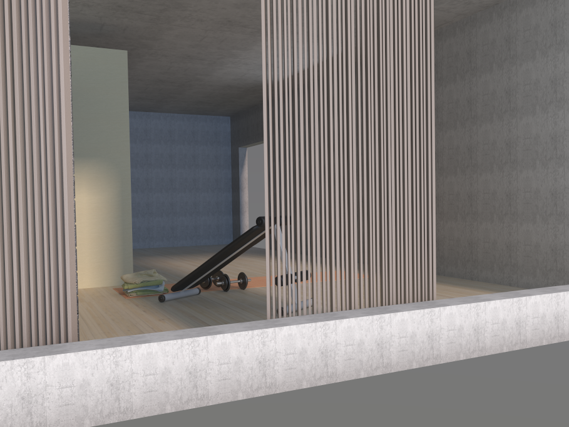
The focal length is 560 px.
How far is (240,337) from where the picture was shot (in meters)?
2.51

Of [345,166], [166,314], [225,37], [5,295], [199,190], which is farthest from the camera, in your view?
[199,190]

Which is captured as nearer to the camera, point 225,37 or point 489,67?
point 489,67

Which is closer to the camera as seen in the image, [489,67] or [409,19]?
[409,19]

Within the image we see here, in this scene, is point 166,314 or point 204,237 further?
point 204,237

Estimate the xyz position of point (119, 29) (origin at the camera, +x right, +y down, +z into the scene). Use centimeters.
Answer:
(-178, -199, 601)

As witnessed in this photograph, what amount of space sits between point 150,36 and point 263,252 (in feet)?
15.2

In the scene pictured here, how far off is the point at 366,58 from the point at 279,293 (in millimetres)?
1378

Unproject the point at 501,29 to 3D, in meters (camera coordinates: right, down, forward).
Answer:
(2.12, -1.80, 5.49)

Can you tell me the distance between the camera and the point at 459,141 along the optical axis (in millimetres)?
6021

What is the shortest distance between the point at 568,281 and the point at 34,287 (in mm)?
4380

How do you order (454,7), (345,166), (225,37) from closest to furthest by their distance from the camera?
(345,166) → (454,7) → (225,37)

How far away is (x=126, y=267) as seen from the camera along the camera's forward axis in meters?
5.95

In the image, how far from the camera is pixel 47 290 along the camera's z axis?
2.34 m

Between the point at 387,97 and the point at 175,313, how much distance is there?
2.35 m

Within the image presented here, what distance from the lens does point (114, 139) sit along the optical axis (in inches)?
232

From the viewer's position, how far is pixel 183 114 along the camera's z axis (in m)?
11.6

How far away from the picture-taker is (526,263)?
5272mm

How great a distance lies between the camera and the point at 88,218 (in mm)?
5772

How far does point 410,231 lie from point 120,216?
3677 millimetres

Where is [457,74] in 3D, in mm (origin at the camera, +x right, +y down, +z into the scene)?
(1857, -1497, 6029)

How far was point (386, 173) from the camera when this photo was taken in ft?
10.4

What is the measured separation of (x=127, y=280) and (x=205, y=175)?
676 cm
